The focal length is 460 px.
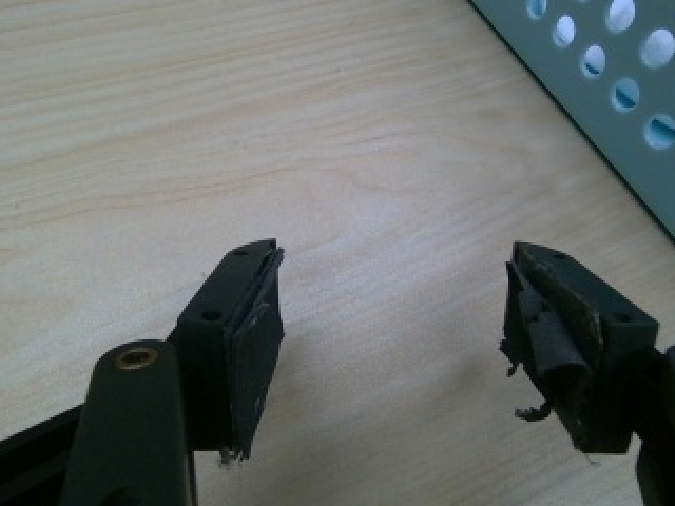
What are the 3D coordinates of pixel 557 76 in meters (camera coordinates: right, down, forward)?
(0.075, -0.060, 0.152)

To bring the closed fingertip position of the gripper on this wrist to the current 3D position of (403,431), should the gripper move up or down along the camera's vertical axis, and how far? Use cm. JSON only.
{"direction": "down", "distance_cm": 3.5}

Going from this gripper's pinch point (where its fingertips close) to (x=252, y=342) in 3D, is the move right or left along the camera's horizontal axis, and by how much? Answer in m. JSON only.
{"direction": "left", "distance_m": 0.029}

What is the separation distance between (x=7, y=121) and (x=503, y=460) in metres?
0.180

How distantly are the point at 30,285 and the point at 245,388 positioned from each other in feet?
0.283

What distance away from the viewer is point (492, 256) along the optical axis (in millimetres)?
132

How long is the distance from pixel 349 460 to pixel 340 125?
104 mm

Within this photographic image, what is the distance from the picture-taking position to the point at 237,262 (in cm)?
8.8

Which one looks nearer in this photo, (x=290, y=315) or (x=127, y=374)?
(x=127, y=374)

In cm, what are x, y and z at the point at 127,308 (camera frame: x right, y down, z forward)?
(-5.5, 1.5, 12.3)

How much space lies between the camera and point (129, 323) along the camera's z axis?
0.399 feet

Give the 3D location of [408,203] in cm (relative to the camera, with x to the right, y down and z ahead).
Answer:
(2.2, -1.5, 14.1)

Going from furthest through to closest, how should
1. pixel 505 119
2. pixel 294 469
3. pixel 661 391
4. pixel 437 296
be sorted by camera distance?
pixel 505 119 > pixel 437 296 > pixel 294 469 > pixel 661 391

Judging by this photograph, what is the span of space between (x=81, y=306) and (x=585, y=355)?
4.70 inches

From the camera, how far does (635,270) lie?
0.428 ft

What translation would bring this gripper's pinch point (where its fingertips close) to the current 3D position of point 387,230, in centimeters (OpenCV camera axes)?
(0.0, -1.4, 2.3)

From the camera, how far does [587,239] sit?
0.443 ft

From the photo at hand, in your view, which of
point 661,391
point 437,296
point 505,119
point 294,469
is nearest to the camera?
point 661,391

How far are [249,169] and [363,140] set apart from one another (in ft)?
0.127

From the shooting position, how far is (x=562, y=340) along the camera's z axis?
7.3 centimetres

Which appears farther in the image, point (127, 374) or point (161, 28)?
point (161, 28)

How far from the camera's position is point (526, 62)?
0.536 feet

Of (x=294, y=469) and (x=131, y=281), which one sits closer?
(x=294, y=469)

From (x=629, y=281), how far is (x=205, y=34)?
0.556ft

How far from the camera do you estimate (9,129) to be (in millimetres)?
152

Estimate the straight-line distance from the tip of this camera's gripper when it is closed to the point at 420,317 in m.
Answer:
0.016

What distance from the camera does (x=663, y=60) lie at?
0.381 feet
